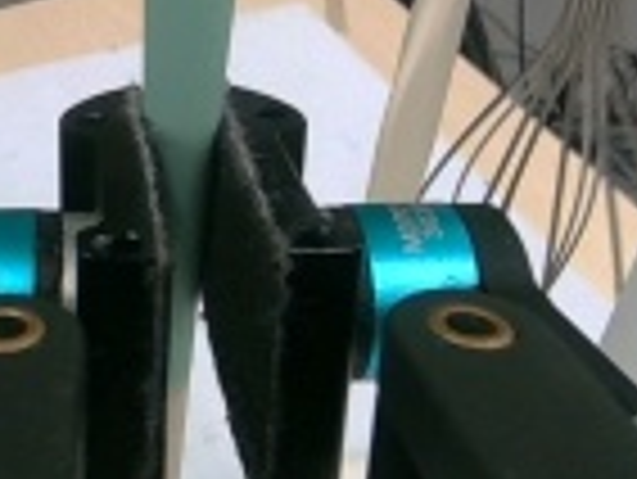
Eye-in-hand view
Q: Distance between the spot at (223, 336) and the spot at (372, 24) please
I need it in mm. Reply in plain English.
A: The actual distance between the spot at (223, 336) and the spot at (372, 24) is close to 583 mm.
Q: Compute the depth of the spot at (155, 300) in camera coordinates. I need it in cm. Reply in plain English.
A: The depth of the spot at (155, 300) is 8.2 cm.
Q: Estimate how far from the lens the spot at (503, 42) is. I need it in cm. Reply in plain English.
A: The spot at (503, 42) appears at a camera distance of 182.0 cm.
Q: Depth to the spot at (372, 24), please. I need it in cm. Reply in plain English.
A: The spot at (372, 24) is at a depth of 66.1 cm.
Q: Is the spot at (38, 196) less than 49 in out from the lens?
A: yep
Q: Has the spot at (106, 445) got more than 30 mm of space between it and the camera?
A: yep
